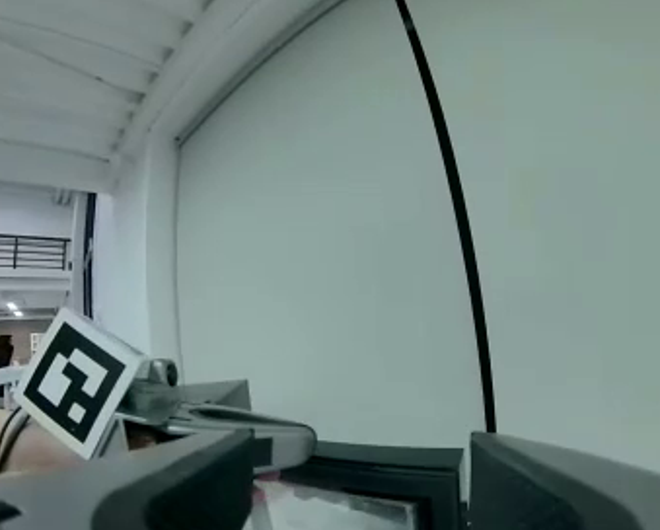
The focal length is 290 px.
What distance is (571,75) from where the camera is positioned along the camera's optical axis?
0.568 meters

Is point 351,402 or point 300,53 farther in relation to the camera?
point 300,53

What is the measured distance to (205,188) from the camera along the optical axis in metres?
1.711

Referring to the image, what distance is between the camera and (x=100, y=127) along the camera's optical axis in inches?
82.78

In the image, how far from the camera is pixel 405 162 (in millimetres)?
888

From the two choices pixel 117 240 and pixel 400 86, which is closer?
pixel 400 86

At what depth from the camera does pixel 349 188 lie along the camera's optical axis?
1019 millimetres

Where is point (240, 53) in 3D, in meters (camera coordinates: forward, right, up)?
(1.441, -0.505, 1.168)

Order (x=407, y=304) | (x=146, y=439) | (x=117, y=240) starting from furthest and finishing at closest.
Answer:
(x=117, y=240) > (x=407, y=304) > (x=146, y=439)

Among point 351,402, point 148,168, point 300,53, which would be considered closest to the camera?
point 351,402

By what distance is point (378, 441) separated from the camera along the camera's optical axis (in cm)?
86.9

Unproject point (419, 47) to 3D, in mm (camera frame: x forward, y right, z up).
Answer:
(873, 291, 754)

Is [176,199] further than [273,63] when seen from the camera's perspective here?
Yes

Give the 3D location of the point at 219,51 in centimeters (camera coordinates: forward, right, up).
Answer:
(141.3, -62.0, 117.4)

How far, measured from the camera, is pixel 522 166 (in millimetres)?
652

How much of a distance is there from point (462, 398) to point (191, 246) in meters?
1.683

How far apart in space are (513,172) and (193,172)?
6.021 feet

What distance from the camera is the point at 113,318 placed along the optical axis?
2.371 metres

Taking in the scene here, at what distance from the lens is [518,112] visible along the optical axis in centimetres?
66.0

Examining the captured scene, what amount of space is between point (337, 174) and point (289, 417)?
3.244ft

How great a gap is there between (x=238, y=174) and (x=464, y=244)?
1181mm

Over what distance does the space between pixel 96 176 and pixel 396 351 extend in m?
3.204

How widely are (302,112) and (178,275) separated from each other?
51.91 inches
